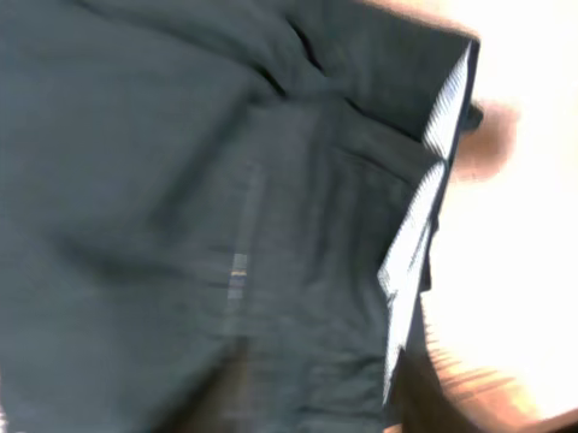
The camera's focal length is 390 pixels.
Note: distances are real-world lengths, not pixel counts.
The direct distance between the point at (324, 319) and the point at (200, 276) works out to 9.0 centimetres.
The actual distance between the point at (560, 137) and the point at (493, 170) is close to 5.9 centimetres.
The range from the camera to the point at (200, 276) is 24.8 centimetres.
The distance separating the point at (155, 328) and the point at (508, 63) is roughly 28.4 centimetres.
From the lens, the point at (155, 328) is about 25.5 centimetres away.
